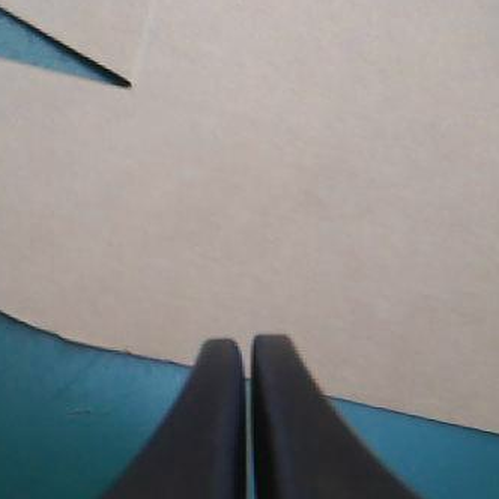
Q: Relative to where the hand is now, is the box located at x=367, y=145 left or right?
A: right
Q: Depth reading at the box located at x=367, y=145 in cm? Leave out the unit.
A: 31.1
